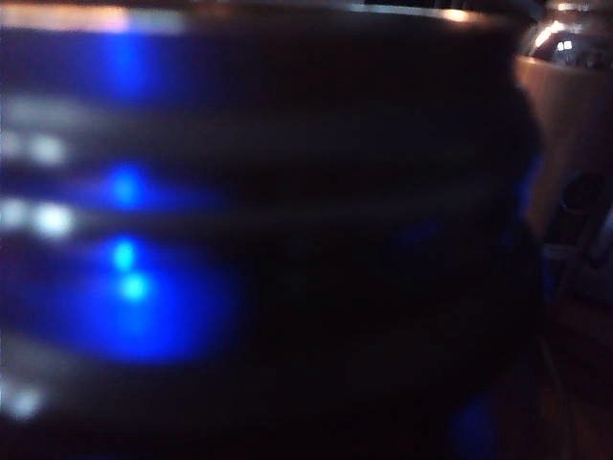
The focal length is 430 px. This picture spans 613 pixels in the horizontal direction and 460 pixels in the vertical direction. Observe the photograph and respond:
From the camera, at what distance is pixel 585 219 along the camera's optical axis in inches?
9.58

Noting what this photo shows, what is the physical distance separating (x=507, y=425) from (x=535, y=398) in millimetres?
33

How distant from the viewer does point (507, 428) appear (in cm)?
23.4

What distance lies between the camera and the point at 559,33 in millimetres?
219

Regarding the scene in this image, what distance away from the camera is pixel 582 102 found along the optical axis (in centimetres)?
21.7

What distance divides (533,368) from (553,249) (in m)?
0.08

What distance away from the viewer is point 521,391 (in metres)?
0.26

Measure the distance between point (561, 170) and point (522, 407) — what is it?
134mm

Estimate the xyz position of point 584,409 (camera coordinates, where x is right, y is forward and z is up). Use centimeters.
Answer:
(15.7, 25.1, -10.4)

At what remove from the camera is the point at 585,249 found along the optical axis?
0.838 ft

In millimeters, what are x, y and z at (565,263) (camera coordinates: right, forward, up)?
(148, 256, -20)

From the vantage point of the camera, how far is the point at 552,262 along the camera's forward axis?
0.26 meters

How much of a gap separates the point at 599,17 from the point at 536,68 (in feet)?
0.11

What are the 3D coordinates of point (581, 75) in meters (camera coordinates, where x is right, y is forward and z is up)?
(0.132, 0.213, 0.075)

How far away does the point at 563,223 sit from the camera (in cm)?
24.5

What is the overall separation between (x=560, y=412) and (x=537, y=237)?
100 mm

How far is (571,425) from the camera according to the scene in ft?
0.79
